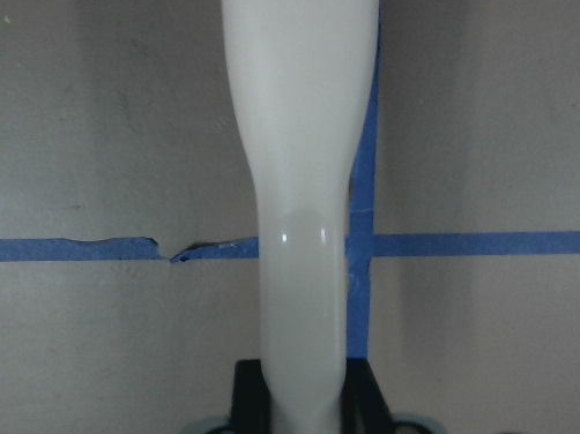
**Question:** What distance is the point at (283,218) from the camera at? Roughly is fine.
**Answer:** Approx. 13 cm.

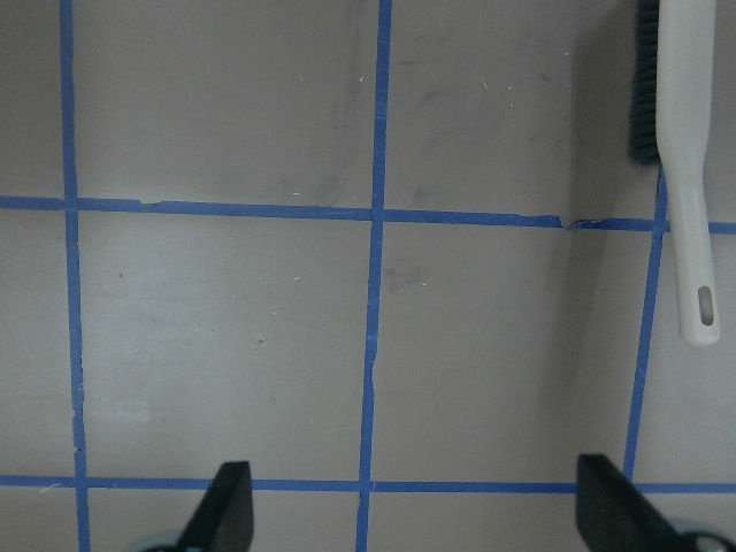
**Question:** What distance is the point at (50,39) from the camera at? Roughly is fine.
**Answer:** Approx. 40 cm.

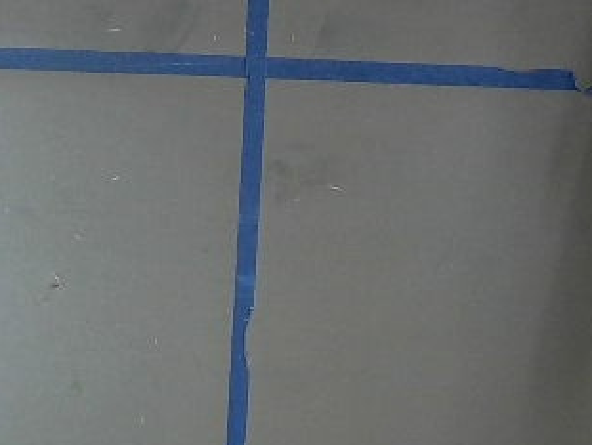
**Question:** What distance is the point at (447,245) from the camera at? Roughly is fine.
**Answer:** Approx. 44 cm.

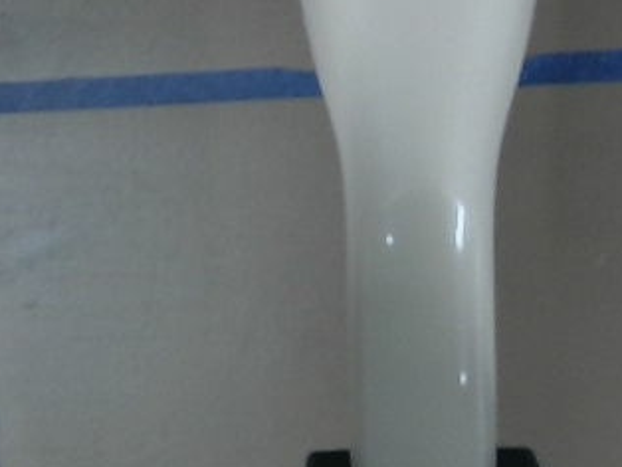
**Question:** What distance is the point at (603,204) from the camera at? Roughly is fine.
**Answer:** Approx. 29 cm.

